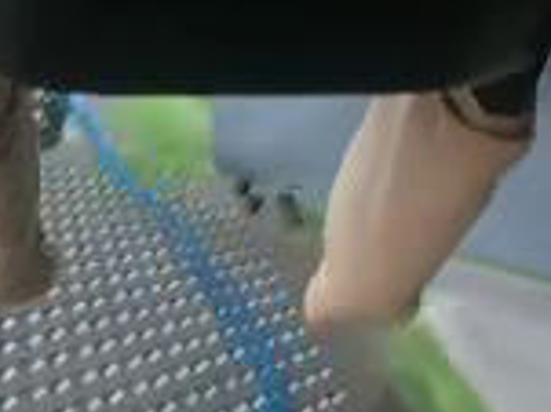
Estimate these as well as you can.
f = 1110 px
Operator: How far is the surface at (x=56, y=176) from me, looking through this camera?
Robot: 60.6 centimeters.
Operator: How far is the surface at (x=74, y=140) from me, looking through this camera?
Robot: 68.5 centimeters.
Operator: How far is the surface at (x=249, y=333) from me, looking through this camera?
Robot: 49.9 centimeters.
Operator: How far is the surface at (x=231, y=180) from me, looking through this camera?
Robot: 72.3 centimeters.
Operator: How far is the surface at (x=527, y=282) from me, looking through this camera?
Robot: 76.2 centimeters.
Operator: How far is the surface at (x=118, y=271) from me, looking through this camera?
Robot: 51.0 centimeters.
